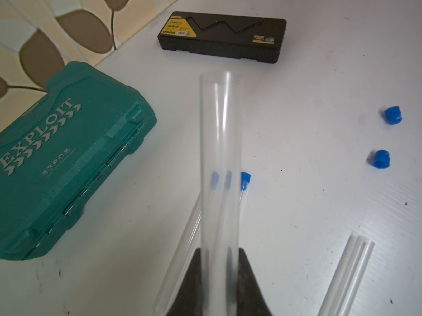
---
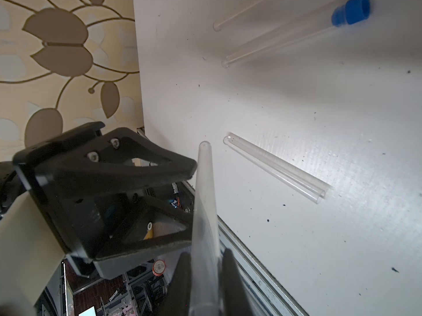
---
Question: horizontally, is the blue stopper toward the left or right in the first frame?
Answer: right

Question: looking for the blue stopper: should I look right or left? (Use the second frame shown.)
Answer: right

